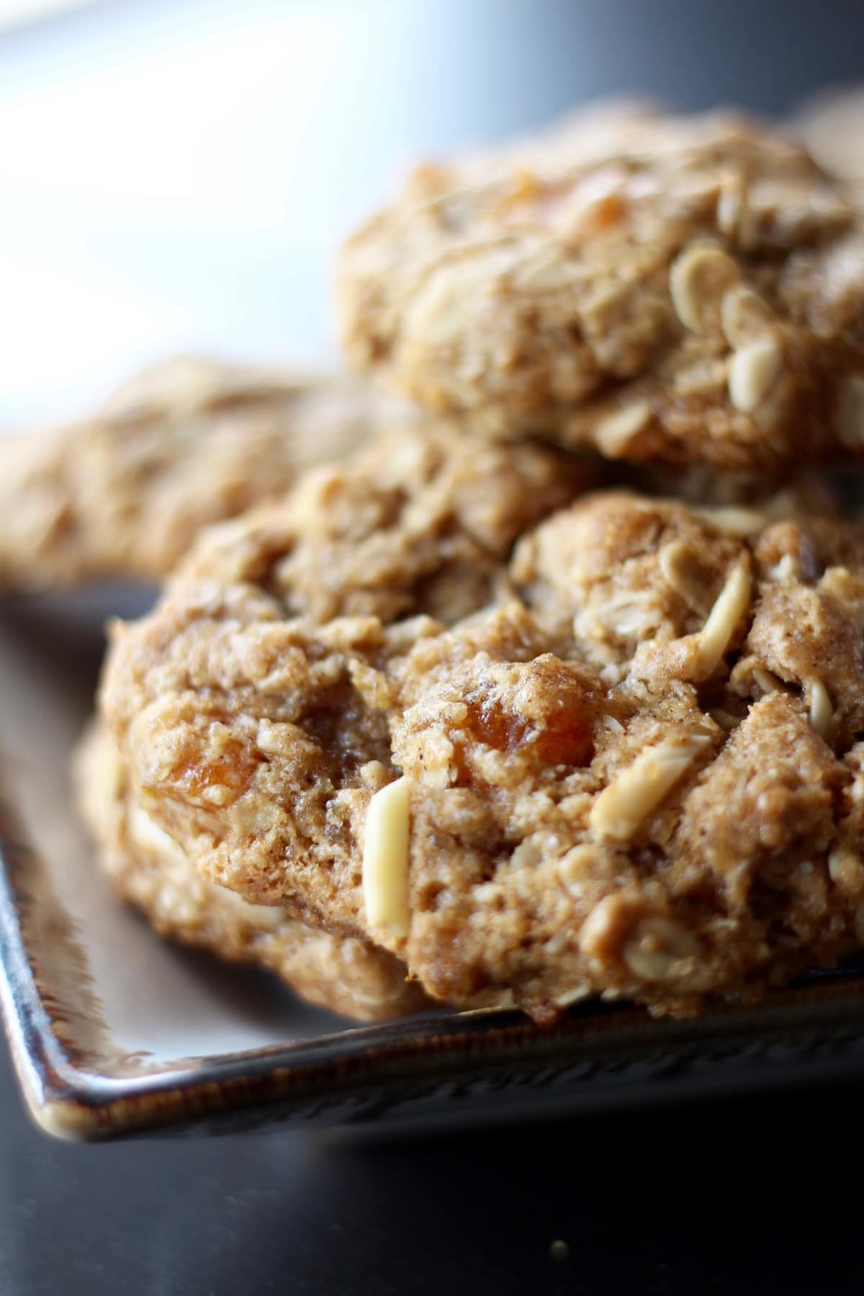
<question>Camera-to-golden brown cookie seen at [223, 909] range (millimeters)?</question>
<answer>about 196 mm</answer>
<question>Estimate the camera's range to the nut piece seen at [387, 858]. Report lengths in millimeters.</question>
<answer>about 172 mm</answer>
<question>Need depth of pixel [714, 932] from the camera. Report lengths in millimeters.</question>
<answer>about 168 mm</answer>
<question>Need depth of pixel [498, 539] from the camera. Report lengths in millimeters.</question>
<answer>about 205 mm</answer>
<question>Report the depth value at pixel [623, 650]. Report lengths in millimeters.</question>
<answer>about 187 mm</answer>
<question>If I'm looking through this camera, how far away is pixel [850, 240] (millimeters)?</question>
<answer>about 202 mm</answer>
